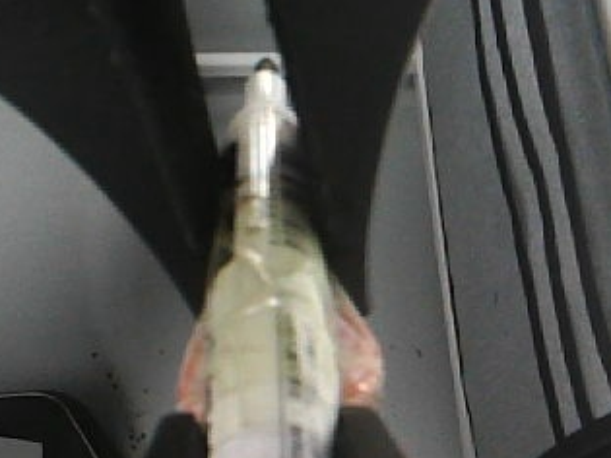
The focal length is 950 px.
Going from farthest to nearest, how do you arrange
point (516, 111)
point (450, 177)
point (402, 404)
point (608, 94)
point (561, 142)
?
point (402, 404) → point (450, 177) → point (516, 111) → point (561, 142) → point (608, 94)

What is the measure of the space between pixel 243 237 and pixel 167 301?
107.0cm

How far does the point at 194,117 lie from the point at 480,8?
0.500 meters

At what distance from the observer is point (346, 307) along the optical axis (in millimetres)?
131

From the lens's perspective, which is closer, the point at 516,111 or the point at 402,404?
the point at 516,111

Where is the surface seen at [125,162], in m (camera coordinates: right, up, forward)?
(-0.022, 0.008, 0.116)

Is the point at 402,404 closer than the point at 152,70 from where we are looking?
No

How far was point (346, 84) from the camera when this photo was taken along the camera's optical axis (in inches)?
4.30

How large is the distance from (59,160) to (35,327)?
0.758 ft

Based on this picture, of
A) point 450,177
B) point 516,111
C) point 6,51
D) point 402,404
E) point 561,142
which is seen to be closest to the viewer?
point 6,51

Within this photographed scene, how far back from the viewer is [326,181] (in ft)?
0.400

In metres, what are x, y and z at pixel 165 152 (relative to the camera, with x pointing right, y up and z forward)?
(-0.017, 0.009, 0.116)

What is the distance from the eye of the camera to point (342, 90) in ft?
0.360

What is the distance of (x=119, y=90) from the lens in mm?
106

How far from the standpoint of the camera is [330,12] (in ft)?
0.329

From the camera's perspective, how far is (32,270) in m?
1.186

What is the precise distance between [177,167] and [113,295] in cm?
108.7

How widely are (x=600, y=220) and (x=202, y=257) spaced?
1.110 feet

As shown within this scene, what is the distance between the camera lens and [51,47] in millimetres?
100

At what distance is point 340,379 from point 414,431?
1.024 metres

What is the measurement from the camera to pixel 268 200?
12.9 centimetres

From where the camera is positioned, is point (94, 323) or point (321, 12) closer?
point (321, 12)

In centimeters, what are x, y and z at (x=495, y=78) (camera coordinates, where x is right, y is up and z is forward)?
(11.3, 8.9, 56.9)
